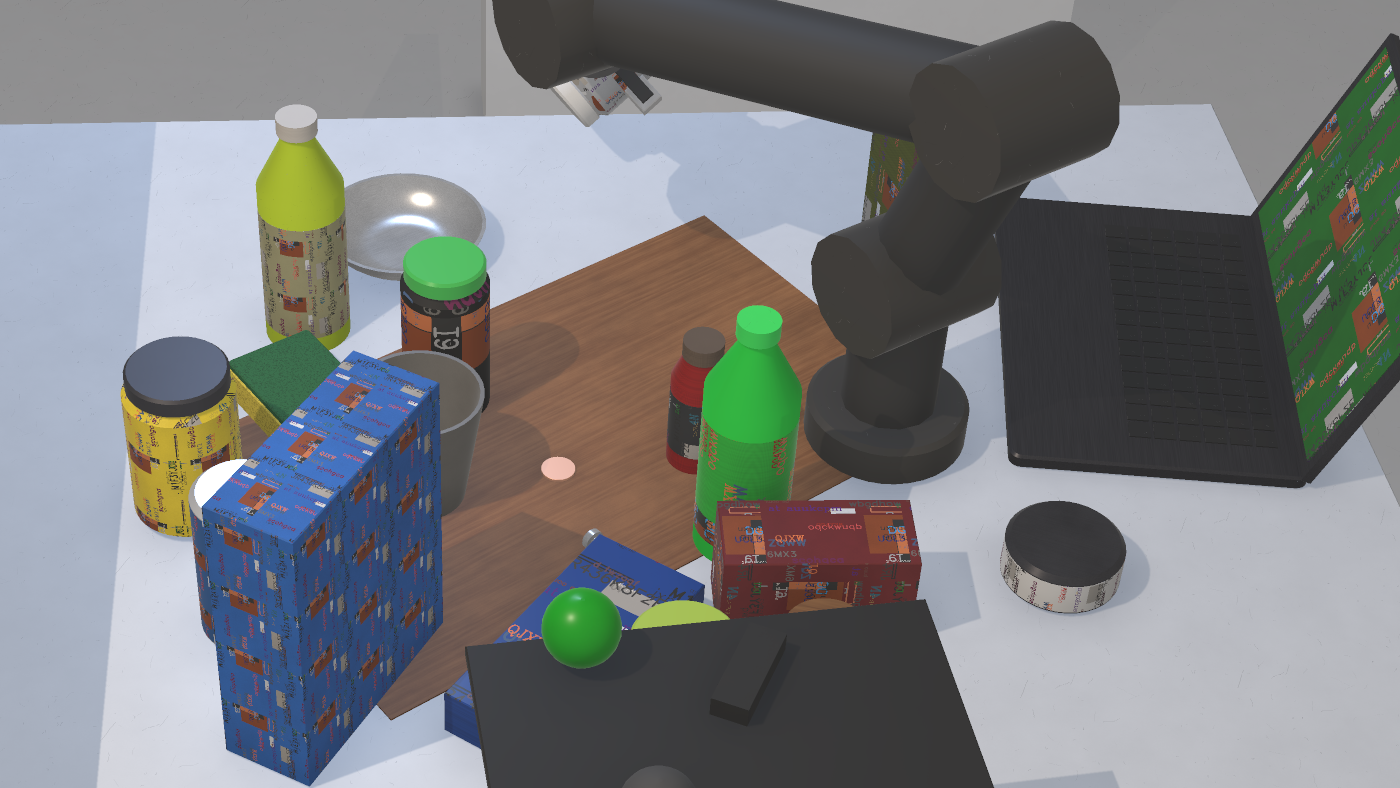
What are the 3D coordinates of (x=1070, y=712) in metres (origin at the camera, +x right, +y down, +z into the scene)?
(0.247, 0.212, 1.653)

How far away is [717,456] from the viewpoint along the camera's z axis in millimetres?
1677

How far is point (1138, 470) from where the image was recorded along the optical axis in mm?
1829

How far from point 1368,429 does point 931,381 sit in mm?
1493

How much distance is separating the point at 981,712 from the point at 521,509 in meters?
0.361

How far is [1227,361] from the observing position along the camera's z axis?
1.922m

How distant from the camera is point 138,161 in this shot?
205.9cm

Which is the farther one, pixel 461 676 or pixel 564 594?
pixel 461 676

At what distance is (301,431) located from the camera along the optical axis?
1.498 meters

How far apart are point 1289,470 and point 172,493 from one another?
0.808 m

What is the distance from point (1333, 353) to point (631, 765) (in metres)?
0.762

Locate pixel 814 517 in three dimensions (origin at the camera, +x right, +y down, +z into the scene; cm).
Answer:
(7.7, 8.3, 167.2)

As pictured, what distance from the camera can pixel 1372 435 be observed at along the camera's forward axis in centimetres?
311.2

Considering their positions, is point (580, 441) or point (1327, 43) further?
point (1327, 43)

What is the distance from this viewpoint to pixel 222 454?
1690 millimetres

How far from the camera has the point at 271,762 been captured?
1.569 m

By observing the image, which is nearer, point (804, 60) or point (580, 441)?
point (804, 60)

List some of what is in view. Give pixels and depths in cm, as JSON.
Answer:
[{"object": "ball", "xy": [581, 628], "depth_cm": 135.1}, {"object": "bottle", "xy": [747, 423], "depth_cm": 164.7}]
